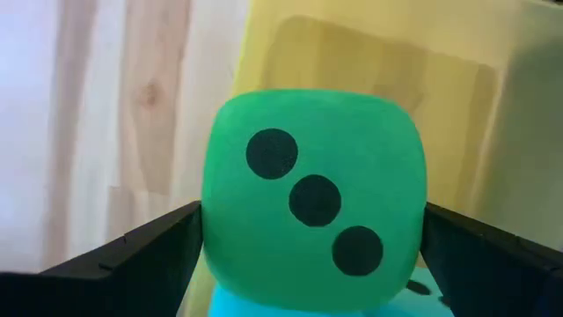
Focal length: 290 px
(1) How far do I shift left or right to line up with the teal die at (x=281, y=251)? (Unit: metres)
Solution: That's 0.011 m left.
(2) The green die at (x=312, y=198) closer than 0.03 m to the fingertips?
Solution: yes
